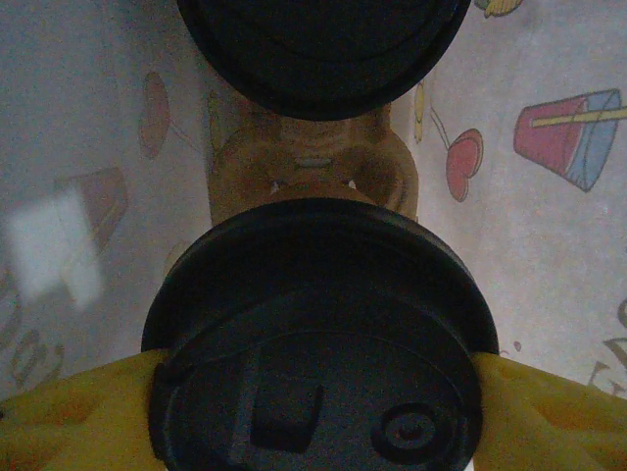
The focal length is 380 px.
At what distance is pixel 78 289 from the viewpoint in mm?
93

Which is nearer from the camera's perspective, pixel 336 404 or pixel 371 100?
pixel 336 404

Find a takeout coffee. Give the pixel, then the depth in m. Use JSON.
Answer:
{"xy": [313, 324], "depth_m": 0.068}

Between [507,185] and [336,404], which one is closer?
[336,404]

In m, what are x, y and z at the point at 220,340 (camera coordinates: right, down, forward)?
(-0.017, 0.019, 0.069)

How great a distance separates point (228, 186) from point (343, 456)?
0.460ft

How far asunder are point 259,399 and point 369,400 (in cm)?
2.2

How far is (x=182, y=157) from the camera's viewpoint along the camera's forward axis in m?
0.155

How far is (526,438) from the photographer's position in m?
0.064

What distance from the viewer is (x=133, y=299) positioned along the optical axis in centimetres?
12.0

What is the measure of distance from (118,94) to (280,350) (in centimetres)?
8.7

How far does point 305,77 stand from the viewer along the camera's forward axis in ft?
0.361

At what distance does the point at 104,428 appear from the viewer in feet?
0.205

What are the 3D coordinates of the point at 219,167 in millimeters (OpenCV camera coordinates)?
(-45, -33, 184)

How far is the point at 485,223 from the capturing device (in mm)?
131

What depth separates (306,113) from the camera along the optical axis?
119 mm

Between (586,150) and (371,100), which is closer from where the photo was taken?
(586,150)

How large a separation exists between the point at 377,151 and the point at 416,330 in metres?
0.133
